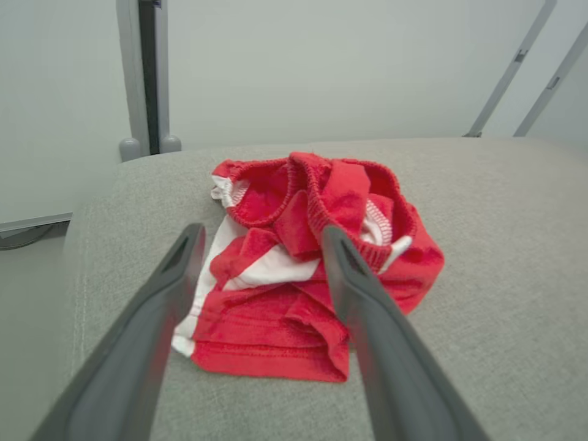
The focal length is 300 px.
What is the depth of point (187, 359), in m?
0.170
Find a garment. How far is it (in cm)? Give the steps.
Pixel: (261, 329)
Endpoints: (297, 378), (328, 159)
Span in the image = √((328 − 297)² + (378 − 159)²) = 221 px
True span ≈ 12.8 cm
Depth = focal length × true span ÷ span in the image = 300 × 12.8 ÷ 221 = 17.4 cm
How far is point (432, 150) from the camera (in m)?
0.452
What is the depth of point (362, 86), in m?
0.726
